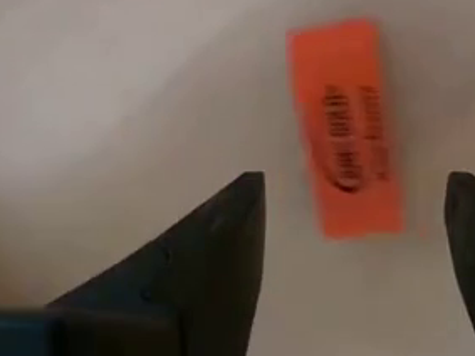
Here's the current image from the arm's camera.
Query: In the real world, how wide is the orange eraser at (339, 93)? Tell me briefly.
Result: 1.9 cm
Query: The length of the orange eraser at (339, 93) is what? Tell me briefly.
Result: around 4.9 cm
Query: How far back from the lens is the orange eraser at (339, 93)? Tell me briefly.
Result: I'd say 12.1 cm.
